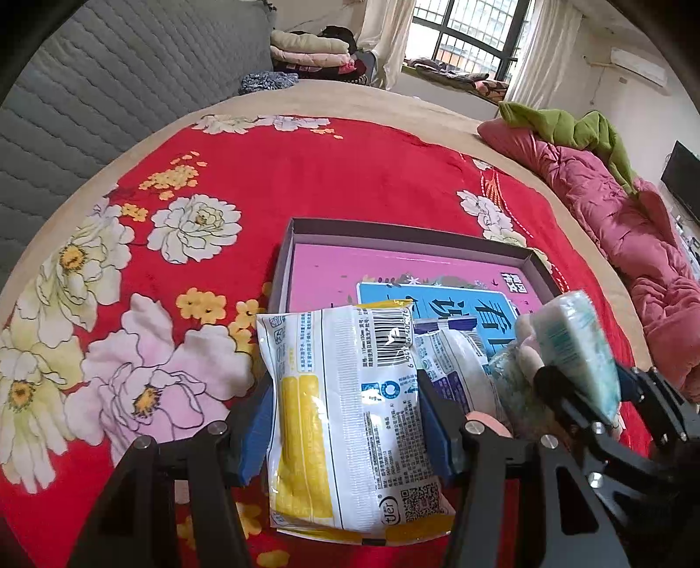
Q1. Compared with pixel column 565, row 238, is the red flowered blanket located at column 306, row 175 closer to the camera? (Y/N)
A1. Y

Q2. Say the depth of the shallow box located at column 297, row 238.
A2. It's about 25 centimeters away.

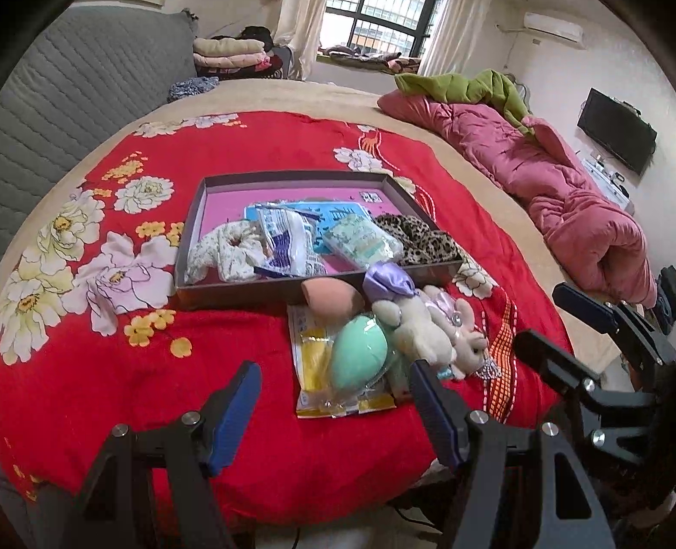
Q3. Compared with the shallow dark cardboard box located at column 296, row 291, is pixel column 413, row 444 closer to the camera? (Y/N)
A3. Y

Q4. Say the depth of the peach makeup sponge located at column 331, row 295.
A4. It's about 21 centimeters away.

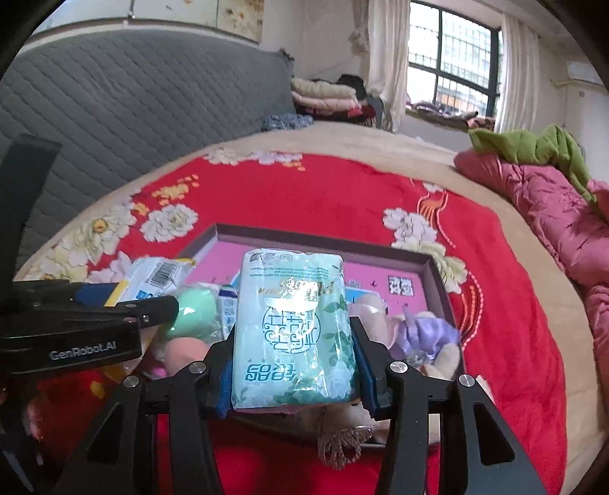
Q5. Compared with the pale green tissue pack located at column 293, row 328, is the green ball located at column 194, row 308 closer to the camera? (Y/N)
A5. N

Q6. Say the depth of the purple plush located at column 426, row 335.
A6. It's about 14 centimeters away.

